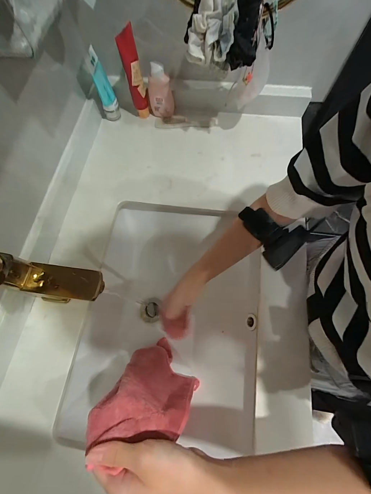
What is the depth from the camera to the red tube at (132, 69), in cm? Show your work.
Opposite edges: (123, 28), (143, 118)
Physical span across the view ≈ 19.6 cm
Span in the image = sqrt((143 - 123)^2 + (118 - 28)^2) = 92 px
Focal length ≈ 220 px
Distance from the camera = focal length * physical span / span in the image = 220 * 19.6 / 92 = 46.9 cm
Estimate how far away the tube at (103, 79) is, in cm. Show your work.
Opposite edges: (89, 45), (116, 120)
Physical span across the view ≈ 18.0 cm
Span in the image = sqrt((116 - 89)^2 + (120 - 45)^2) = 80 px
Distance from the camera = focal length * physical span / span in the image = 220 * 18.0 / 80 = 49.5 cm
